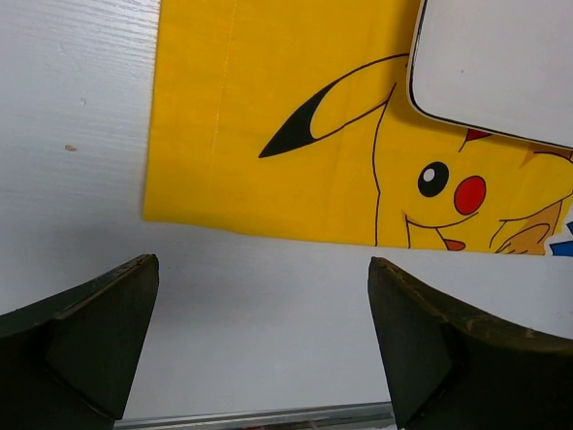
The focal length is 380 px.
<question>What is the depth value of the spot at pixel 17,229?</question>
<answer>22.9 cm.</answer>
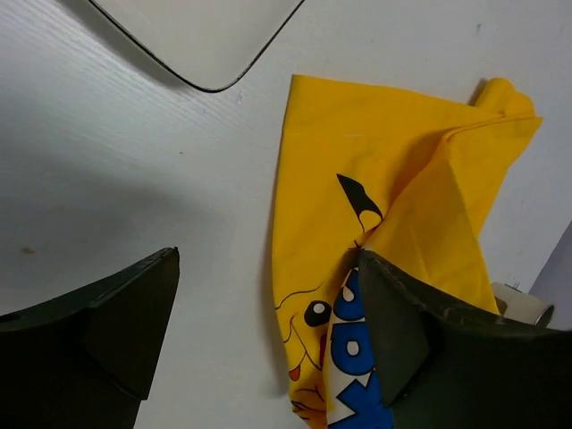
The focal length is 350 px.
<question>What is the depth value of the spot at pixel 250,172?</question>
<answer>25.2 cm.</answer>
